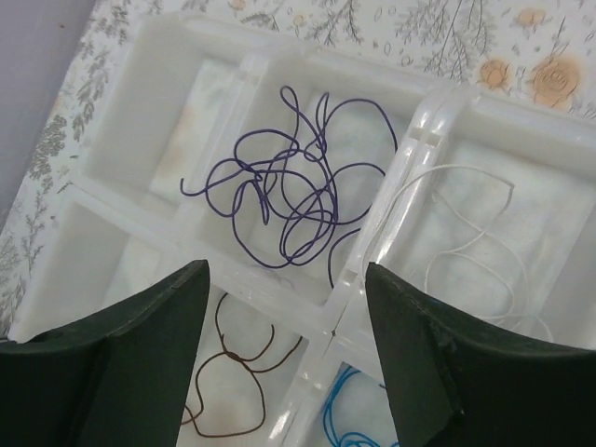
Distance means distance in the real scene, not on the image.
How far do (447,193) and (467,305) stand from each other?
0.082 meters

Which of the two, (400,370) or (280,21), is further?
(280,21)

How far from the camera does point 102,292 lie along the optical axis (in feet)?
1.191

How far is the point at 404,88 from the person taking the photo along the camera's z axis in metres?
0.243

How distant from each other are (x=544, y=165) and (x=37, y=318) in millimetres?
411

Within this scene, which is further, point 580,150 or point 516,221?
point 516,221

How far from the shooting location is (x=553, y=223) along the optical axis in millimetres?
245

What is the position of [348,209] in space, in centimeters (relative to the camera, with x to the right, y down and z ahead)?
(4.6, -1.3, 29.1)

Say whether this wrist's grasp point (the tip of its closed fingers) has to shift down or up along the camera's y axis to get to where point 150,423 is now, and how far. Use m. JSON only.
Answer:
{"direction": "down", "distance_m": 0.029}

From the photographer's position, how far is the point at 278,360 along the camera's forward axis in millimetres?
300

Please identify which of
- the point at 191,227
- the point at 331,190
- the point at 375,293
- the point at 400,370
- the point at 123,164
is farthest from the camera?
the point at 123,164

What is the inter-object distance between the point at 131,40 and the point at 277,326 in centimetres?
25.6

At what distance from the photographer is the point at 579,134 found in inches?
8.19

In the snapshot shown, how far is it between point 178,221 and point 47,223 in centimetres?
25.1

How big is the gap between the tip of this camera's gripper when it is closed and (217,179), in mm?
119

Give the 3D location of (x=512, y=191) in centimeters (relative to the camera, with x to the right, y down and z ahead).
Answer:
(15.6, -2.5, 25.4)

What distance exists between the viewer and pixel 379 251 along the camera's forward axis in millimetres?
205

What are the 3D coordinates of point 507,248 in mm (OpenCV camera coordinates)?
(152, 15, 253)

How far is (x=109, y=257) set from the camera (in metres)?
0.349

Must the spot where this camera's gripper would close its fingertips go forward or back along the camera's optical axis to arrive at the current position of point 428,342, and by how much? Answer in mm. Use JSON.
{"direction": "back", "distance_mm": 68}

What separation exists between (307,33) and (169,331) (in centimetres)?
29.8

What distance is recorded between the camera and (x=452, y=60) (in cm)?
27.6

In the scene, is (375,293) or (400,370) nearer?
(400,370)

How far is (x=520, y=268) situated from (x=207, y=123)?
284 mm

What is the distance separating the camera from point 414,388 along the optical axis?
0.295 feet

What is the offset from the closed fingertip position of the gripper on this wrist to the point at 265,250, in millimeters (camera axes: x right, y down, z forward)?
(-20, 2, 162)

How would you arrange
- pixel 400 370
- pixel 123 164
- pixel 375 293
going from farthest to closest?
pixel 123 164 > pixel 375 293 > pixel 400 370
